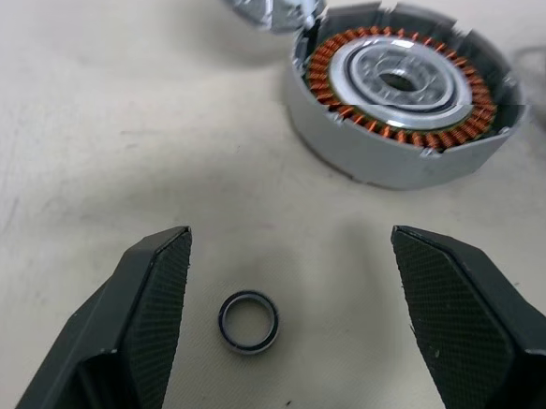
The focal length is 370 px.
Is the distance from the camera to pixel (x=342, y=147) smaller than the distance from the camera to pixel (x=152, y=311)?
Nope.
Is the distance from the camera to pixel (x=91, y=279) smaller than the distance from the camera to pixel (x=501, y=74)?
Yep.
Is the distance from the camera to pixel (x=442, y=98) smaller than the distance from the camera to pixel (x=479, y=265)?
Nope.
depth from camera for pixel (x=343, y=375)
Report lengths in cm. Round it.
11 cm from the camera.
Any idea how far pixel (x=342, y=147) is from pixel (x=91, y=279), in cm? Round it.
They're about 10 cm apart.
